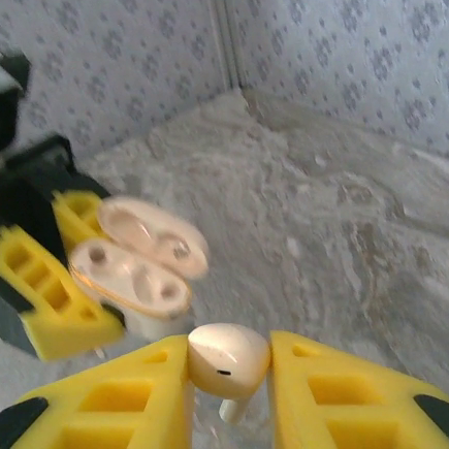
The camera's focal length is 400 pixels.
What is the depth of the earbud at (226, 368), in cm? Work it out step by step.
True size ~ 1.6 cm
Edge pixels: (189, 347), (258, 386)
Apparent size = sqrt((258 - 189)**2 + (386 - 347)**2) = 79 px
Distance from the camera = focal length * true size / apparent size = 400 * 1.6 / 79 = 8.1 cm
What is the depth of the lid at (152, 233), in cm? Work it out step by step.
True size ~ 5.2 cm
Edge pixels: (99, 207), (206, 260)
Apparent size = sqrt((206 - 99)**2 + (260 - 207)**2) = 119 px
Distance from the camera = focal length * true size / apparent size = 400 * 5.2 / 119 = 17.5 cm
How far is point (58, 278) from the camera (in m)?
0.16
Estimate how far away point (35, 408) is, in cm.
6.2
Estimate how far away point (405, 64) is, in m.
0.53
